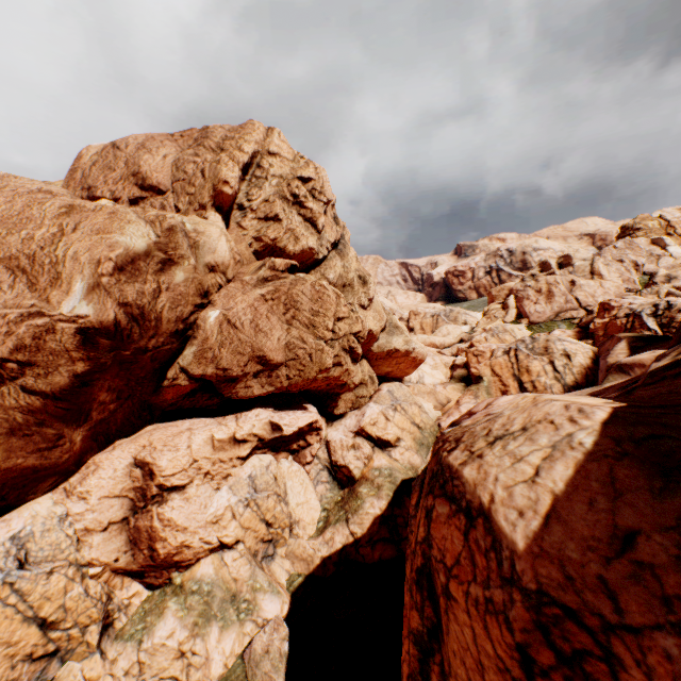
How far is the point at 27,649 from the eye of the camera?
15055 mm

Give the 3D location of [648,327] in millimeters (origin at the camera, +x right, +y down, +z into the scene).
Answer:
(29148, -1259, 32219)

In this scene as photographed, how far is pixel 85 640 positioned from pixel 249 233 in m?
26.2

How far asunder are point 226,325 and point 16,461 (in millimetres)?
11844

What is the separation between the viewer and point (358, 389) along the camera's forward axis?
32188 millimetres

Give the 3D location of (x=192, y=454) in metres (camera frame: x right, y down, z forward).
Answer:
(-9.04, 6.97, 20.73)

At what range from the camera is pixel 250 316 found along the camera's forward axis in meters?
23.0

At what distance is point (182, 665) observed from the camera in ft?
56.5

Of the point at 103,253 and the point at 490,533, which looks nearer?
the point at 490,533

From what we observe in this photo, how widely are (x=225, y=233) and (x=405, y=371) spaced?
69.8 feet

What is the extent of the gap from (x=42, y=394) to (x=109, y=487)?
6.76 meters

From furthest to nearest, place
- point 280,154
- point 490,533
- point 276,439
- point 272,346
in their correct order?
point 280,154 → point 276,439 → point 272,346 → point 490,533

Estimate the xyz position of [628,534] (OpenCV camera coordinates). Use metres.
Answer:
(5.11, 3.45, 6.05)

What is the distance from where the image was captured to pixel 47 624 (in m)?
15.6

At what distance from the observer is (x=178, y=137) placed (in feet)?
95.6

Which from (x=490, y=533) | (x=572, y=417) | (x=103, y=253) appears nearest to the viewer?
(x=490, y=533)

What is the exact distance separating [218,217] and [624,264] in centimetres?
5293

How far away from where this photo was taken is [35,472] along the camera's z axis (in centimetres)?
1642

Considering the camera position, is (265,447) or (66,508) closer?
(66,508)

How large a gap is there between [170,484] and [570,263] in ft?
177

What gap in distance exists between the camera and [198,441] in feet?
70.1

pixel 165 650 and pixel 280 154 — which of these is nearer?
pixel 165 650

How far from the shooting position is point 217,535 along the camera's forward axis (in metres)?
20.5
